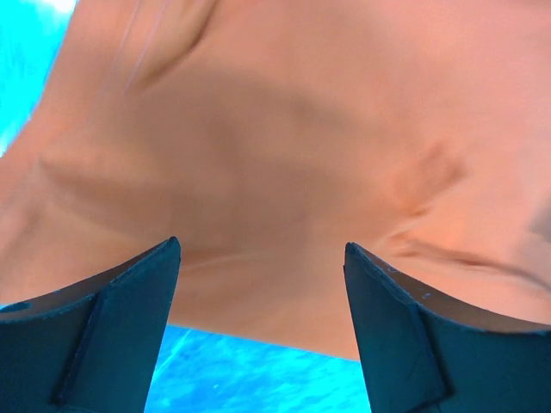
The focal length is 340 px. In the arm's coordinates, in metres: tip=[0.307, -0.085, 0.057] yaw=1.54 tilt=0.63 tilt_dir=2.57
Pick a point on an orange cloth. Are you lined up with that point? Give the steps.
Orange cloth: at (276, 132)
Going straight down, the gripper lands at: (233, 210)
Error right in the picture ≈ 0.025 m
Error up in the picture ≈ 0.043 m
Picture right, in the arm's axes = (cos(yaw), sin(yaw)) = (cos(1.54), sin(1.54)) = (0.031, 1.000)
Picture up, in the arm's axes = (-sin(yaw), cos(yaw)) = (-1.000, 0.031)
Move = error right × picture right + error up × picture up = 0.025 × (0.031, 1.000) + 0.043 × (-1.000, 0.031) = (-0.042, 0.026) m
Goal = tip + move = (0.307, -0.085) + (-0.042, 0.026) = (0.265, -0.059) m
Length of the move = √((-0.042)² + 0.026²) = 0.049 m
Lined up (within 0.02 m)? 0.049 ≥ 0.02, so no
